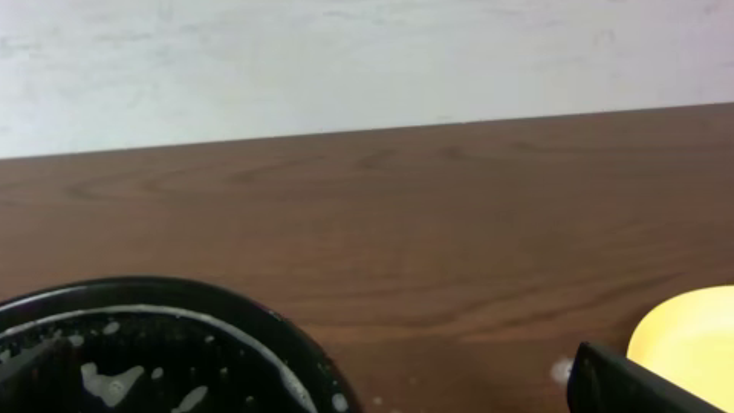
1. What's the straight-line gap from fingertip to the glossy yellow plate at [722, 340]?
About 11.8 in.
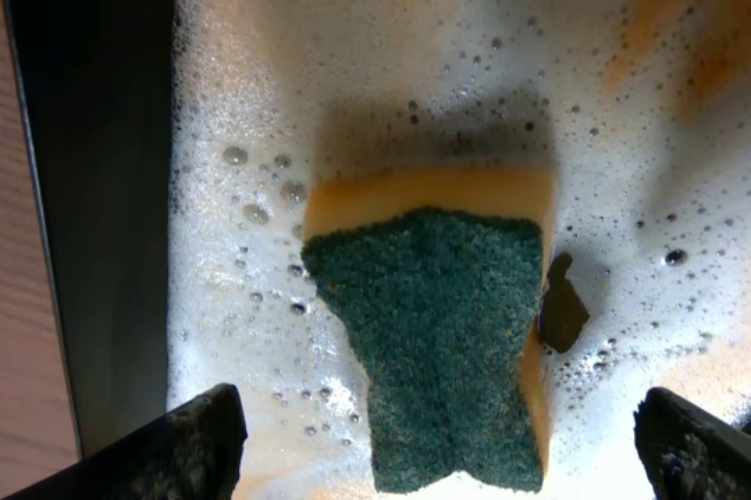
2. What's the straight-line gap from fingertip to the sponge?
About 1.5 in.
